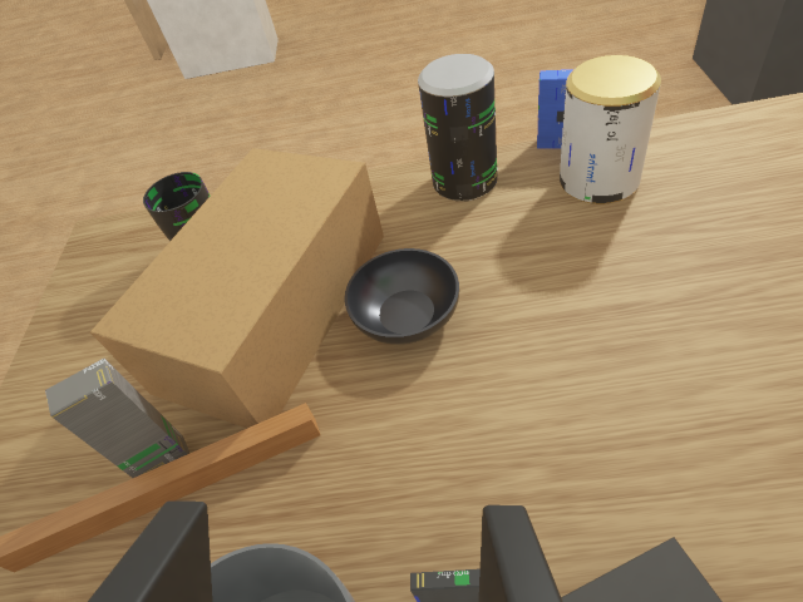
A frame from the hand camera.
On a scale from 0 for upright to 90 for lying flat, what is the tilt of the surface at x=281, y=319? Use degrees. 0
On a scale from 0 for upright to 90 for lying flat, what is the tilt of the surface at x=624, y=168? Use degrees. 0
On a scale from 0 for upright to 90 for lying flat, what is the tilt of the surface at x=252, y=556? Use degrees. 2
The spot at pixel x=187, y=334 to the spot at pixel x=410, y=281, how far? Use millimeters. 193
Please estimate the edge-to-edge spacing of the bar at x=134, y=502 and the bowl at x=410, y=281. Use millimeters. 71
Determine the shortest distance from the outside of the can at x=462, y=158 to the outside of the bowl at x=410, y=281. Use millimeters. 95
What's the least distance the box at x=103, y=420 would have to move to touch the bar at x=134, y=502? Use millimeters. 5
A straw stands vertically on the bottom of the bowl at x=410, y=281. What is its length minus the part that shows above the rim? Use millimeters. 28
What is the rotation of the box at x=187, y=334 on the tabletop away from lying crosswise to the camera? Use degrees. 67
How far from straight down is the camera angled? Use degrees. 41
